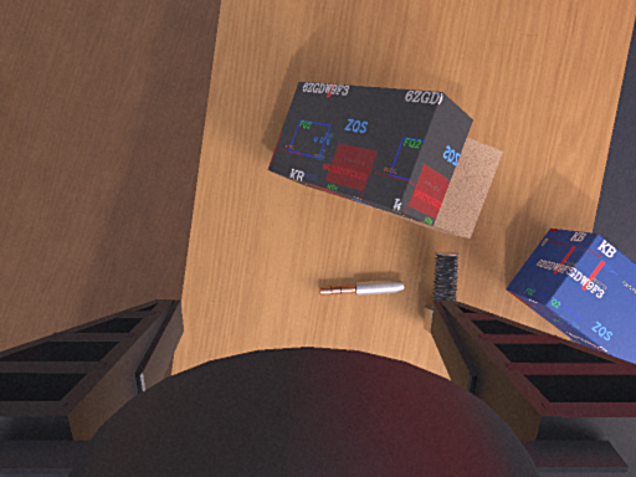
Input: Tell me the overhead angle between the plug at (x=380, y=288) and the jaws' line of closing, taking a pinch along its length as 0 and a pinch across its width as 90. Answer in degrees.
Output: 3
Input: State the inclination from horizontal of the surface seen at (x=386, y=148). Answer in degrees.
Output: 51
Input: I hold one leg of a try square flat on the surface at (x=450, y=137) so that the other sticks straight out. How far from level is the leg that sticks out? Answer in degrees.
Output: 51
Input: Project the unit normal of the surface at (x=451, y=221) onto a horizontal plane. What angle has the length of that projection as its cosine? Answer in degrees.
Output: 90
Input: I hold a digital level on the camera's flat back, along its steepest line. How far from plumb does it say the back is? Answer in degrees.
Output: 83
